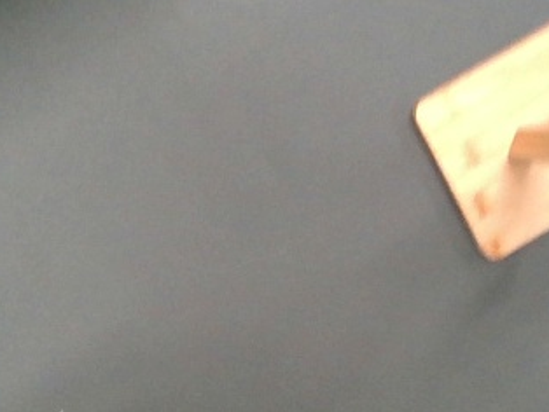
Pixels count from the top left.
<question>Estimate how far from the lens point <233, 243> is. Use mm. Roughly is fine. Just the number.</question>
<answer>591</answer>
<question>Estimate how far from the lens point <289, 4> is. Use mm. Roughly is fine. Just the number.</question>
<answer>568</answer>
<question>Estimate how far from the lens point <345, 114> is. Use mm. Roughly is fine. Just the number.</question>
<answer>586</answer>
